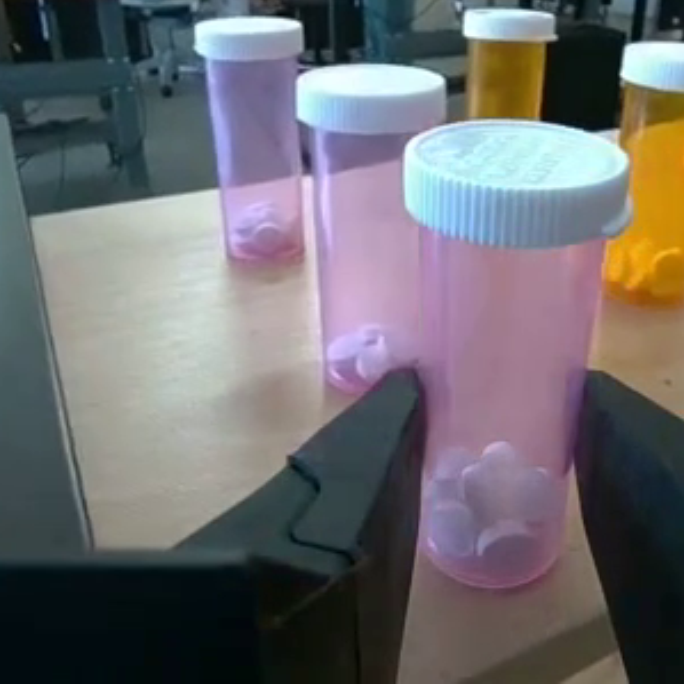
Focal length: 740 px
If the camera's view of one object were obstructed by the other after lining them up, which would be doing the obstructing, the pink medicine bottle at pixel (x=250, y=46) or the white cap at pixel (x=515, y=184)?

The white cap

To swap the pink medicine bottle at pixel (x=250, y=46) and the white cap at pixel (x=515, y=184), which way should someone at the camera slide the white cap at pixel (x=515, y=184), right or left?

Left

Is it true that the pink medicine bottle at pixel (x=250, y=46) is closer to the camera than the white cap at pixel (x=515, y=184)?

No

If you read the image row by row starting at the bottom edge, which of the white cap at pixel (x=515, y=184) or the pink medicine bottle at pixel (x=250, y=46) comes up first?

The white cap

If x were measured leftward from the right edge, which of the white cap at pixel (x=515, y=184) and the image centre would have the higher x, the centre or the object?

The centre

